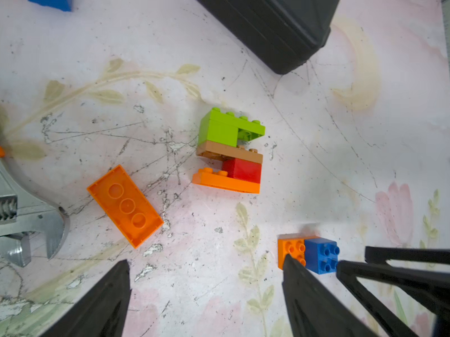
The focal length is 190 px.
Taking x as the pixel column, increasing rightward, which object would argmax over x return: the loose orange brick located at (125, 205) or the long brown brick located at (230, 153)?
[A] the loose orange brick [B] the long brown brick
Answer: B
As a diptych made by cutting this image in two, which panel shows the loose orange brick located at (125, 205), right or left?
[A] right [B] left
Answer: B
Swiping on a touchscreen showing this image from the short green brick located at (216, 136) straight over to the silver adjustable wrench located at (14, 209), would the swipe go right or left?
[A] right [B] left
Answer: B
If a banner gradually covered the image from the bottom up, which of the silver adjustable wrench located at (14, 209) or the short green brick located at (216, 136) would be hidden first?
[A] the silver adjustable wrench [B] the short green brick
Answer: A
